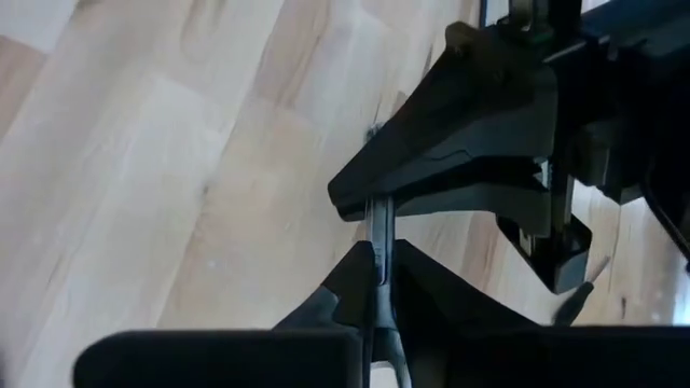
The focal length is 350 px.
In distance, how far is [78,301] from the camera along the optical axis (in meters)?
0.157

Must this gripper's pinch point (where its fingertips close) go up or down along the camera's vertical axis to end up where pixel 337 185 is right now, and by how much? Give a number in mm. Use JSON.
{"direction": "up", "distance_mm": 21}

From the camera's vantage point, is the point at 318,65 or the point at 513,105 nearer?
the point at 513,105

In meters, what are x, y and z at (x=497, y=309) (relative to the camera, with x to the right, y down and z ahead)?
(0.027, 0.021, 0.063)

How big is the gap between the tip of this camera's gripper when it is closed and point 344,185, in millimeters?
27

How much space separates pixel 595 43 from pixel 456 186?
57 mm

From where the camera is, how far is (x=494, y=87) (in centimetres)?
10.0

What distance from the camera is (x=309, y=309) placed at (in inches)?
2.52

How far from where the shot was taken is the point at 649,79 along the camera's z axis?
0.096 m

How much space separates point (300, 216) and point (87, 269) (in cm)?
10.4

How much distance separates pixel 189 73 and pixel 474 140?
0.502 feet

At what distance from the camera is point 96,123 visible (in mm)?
165

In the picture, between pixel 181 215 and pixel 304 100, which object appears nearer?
pixel 181 215

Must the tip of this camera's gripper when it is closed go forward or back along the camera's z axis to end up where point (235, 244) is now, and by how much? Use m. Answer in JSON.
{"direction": "forward", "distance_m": 0.078}

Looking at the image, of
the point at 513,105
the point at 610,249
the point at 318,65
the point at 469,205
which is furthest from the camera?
the point at 610,249

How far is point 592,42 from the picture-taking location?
95 mm

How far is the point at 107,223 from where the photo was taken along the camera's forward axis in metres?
0.164

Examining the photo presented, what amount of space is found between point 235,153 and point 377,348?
139 mm

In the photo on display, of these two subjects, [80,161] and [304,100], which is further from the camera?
[304,100]

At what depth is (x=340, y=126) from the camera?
0.218 m

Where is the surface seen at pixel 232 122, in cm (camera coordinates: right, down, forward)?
(-6.6, -4.0, 19.1)

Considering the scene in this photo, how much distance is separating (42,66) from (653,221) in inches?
19.89

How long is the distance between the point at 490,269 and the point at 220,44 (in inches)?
9.24

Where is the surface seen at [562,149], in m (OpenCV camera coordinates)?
(0.073, -0.016, 0.120)

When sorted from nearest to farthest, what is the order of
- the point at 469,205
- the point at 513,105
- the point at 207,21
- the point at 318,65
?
the point at 513,105
the point at 469,205
the point at 207,21
the point at 318,65

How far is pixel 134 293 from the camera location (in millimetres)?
167

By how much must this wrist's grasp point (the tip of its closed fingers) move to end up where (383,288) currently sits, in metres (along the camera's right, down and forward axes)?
(-0.002, 0.006, -0.017)
